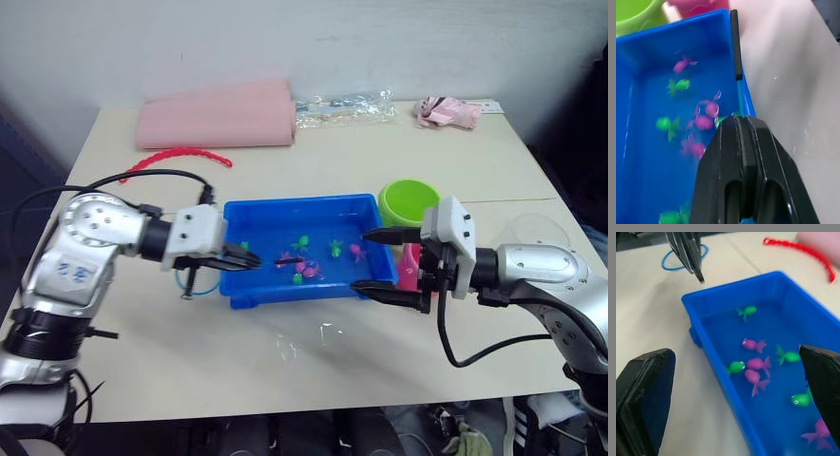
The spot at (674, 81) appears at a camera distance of 0.293 metres.
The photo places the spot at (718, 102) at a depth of 0.264 metres.
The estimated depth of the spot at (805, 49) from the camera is 0.317 metres.
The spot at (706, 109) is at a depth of 0.256 metres.
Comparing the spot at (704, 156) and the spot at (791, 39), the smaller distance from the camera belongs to the spot at (704, 156).
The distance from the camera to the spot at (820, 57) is 0.300 metres.
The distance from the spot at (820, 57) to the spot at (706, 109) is 0.212 metres.
